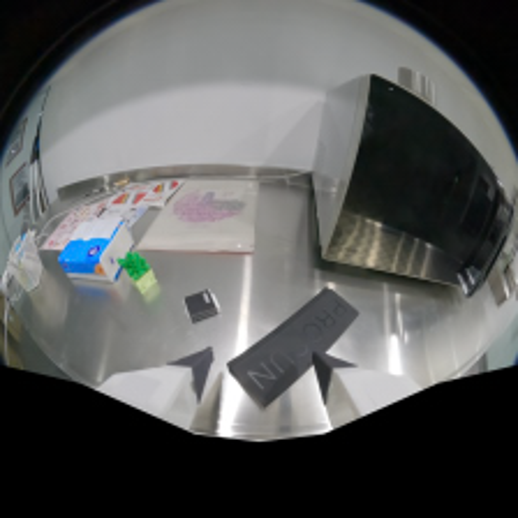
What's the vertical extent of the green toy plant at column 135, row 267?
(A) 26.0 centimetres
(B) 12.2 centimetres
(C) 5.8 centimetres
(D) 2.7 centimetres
C
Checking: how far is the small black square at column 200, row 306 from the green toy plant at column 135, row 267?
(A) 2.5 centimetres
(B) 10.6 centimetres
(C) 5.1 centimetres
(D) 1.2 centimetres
B
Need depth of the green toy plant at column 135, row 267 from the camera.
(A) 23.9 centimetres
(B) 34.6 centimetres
A
